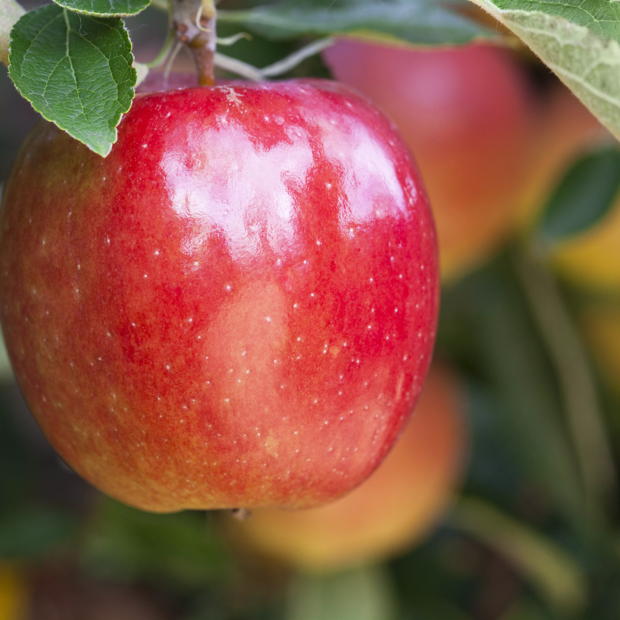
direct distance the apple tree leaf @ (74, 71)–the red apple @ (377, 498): 16.0 centimetres
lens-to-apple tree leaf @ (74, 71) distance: 18.8 centimetres
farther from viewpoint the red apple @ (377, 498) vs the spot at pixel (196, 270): the red apple @ (377, 498)
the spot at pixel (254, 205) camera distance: 18.7 centimetres
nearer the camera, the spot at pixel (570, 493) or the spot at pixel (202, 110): the spot at pixel (202, 110)
